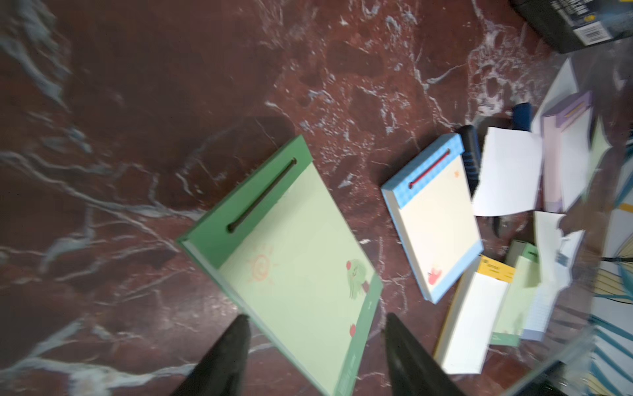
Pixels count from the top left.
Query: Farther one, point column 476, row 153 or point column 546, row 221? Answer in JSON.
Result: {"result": "point column 546, row 221"}
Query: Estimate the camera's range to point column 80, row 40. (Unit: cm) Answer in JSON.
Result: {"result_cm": 11.0}
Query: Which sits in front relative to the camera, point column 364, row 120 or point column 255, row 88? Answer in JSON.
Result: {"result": "point column 255, row 88"}
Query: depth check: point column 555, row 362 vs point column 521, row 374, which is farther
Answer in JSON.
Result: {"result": "point column 555, row 362"}
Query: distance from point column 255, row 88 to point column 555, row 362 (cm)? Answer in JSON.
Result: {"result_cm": 76.6}
